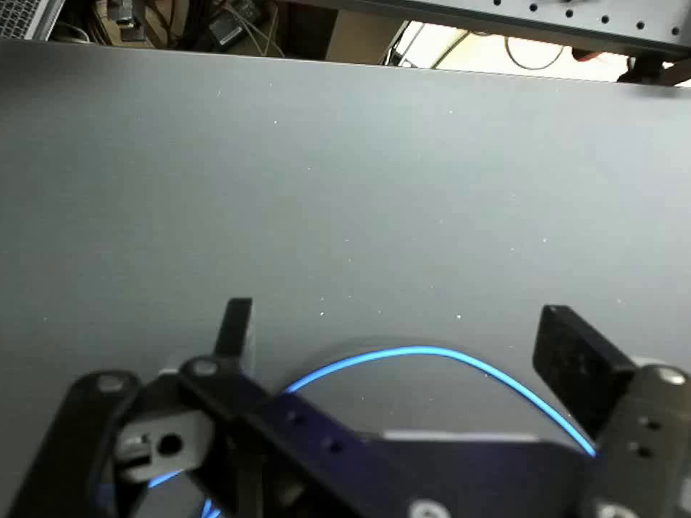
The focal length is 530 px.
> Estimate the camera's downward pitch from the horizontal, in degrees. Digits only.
81
